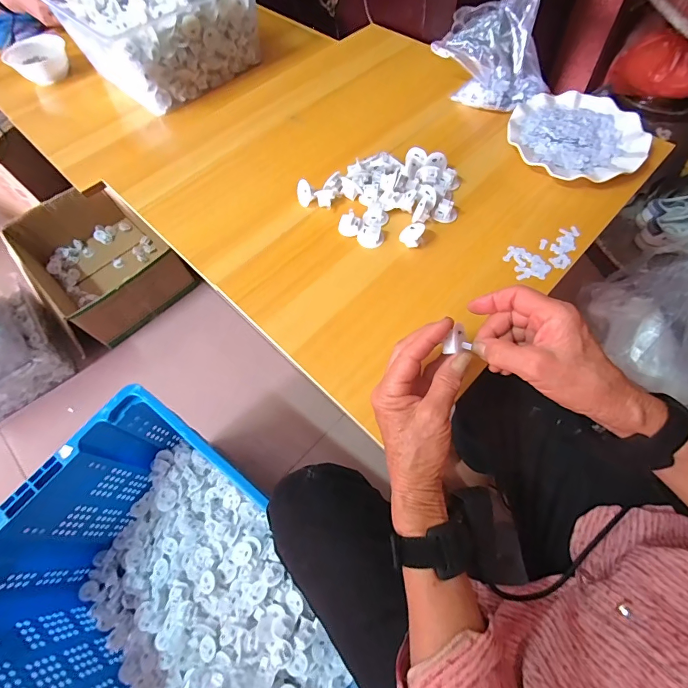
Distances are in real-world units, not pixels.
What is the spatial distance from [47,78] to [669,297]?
1402mm

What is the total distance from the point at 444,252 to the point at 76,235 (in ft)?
4.045

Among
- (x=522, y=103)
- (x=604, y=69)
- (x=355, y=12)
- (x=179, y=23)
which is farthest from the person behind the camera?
(x=604, y=69)

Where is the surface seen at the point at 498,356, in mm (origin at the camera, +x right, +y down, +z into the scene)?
(128, 9, 311)

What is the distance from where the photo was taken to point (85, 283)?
118.8 cm

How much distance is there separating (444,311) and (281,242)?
0.743 feet

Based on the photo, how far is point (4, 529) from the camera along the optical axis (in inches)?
24.20

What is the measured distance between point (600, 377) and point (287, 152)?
1.685 feet

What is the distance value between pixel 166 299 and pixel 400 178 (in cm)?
82.2

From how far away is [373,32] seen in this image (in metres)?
0.697

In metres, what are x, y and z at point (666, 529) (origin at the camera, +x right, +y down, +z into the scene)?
(0.327, 0.185, 0.384)

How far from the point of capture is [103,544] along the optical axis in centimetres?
83.6

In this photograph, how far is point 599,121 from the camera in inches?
20.34

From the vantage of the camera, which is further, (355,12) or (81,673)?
(355,12)

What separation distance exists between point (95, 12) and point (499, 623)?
1115 mm

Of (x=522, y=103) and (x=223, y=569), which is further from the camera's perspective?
(x=223, y=569)

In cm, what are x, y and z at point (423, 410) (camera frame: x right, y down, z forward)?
(6.6, 5.2, 31.6)

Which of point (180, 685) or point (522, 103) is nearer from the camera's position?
point (522, 103)

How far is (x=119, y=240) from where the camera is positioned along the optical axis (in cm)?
124.9

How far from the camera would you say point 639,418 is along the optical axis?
27.6 centimetres

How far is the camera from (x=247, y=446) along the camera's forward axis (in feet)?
3.097

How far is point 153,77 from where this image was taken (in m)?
0.659

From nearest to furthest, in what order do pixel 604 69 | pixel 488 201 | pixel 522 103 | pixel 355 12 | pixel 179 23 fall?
pixel 488 201, pixel 522 103, pixel 179 23, pixel 355 12, pixel 604 69
